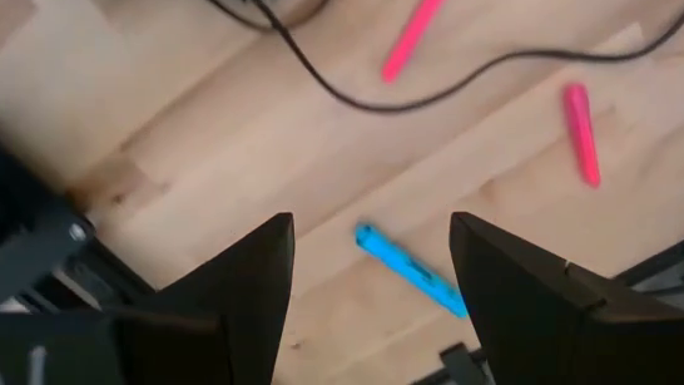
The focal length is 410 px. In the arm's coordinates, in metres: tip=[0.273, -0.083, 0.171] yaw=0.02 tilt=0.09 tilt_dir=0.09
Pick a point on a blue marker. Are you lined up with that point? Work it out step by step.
Blue marker: pixel (410, 271)
Spot straight below the gripper: (331, 101)
Error right in the image ≈ 0.060 m
Error up in the image ≈ -0.135 m
Image right, in the arm's axes = (cos(yaw), sin(yaw)) = (cos(0.02), sin(0.02)) = (1.000, 0.020)
Image up, in the arm's axes = (-sin(yaw), cos(yaw)) = (-0.020, 1.000)
Move = error right × image right + error up × image up = 0.060 × (1.000, 0.020) + (-0.135) × (-0.020, 1.000) = (0.063, -0.134) m
Target = tip + move = (0.273, -0.083) + (0.063, -0.134) = (0.336, -0.217) m
Length of the move = √(0.063² + (-0.134)²) = 0.148 m
Lined up (within 0.02 m)? 0.148 ≥ 0.02, so no
